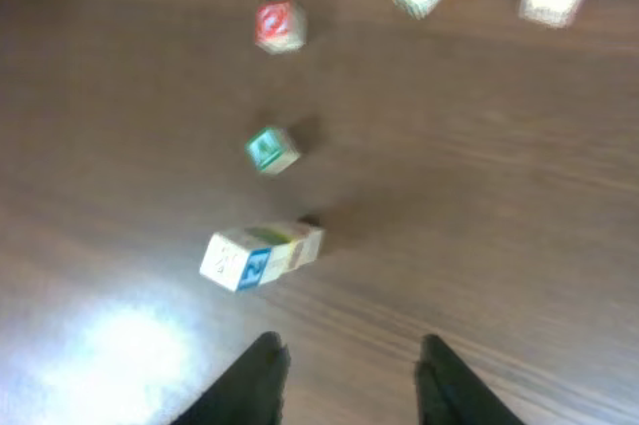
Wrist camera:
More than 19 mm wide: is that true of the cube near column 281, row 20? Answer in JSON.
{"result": true}
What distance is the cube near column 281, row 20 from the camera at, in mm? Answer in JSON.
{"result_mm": 377}
